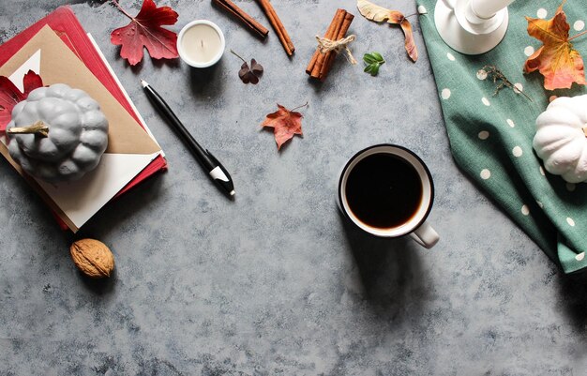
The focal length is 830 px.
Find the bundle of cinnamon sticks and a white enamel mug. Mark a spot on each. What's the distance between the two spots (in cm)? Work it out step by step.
Bundle of cinnamon sticks: at (331, 34), depth ≈ 79.7 cm
White enamel mug: at (421, 210), depth ≈ 74.5 cm
Difference across the image ≈ 18.5 cm
Depth difference = 79.7 − 74.5 = 5.2 cm
Distance = √(difference across the image² + depth difference²) = √(18.5² + 5.2²) = 19.2 cm
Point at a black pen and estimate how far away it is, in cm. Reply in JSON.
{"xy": [193, 143], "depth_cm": 79.3}
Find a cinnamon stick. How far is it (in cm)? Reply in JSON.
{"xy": [332, 52], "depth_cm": 79.5}
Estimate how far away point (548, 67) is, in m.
0.781
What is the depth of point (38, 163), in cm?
74.5
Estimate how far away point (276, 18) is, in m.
0.801
